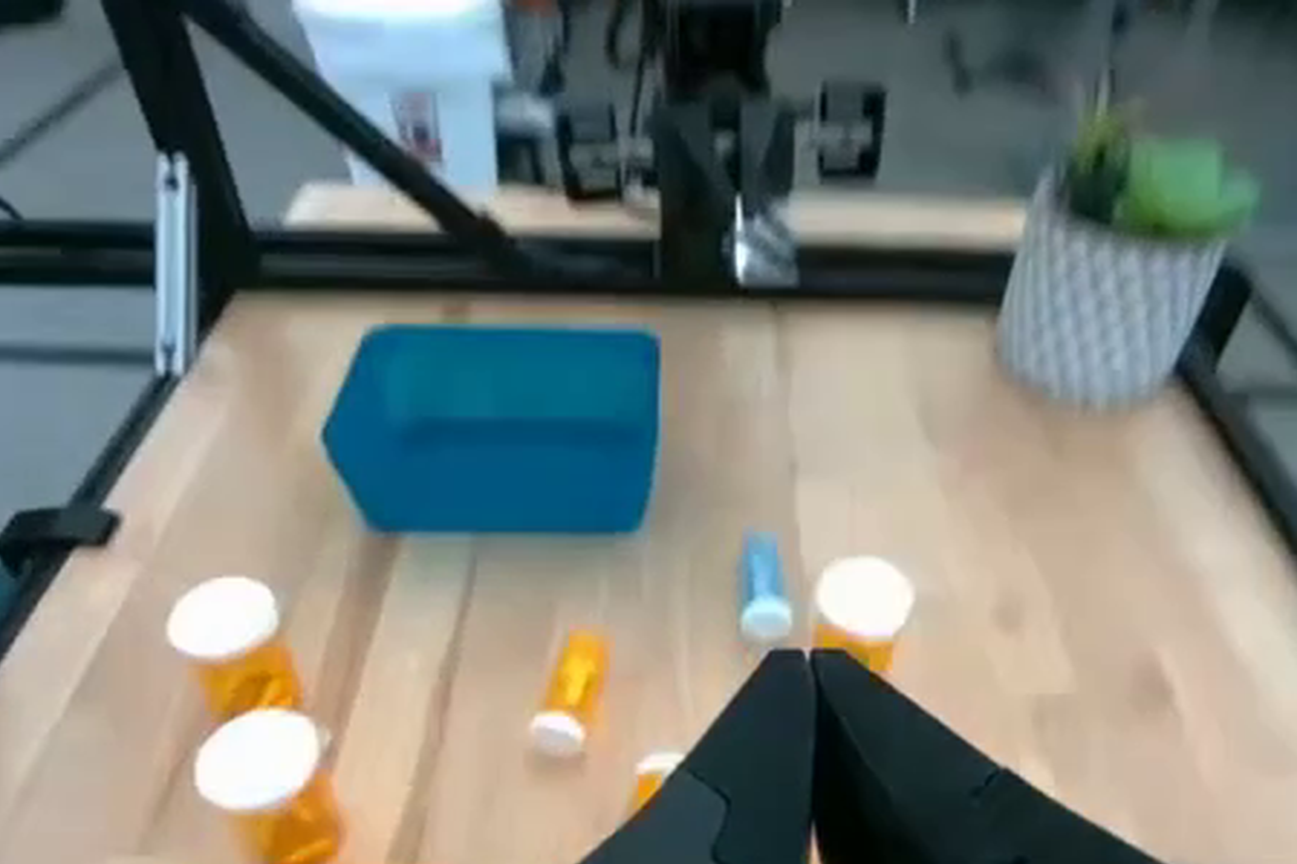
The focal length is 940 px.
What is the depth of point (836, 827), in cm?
8.7
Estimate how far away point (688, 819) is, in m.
0.066
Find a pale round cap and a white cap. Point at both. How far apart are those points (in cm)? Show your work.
Pale round cap: pixel (865, 590), depth ≈ 44.4 cm
White cap: pixel (223, 619), depth ≈ 41.6 cm
Offset across the image ≈ 29.0 cm
Depth offset = 44.4 - 41.6 = 2.8 cm
Straight-line distance = sqrt(offset across the image^2 + depth offset^2) = sqrt(29.0^2 + 2.8^2) = 29.1 cm
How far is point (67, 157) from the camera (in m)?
2.561
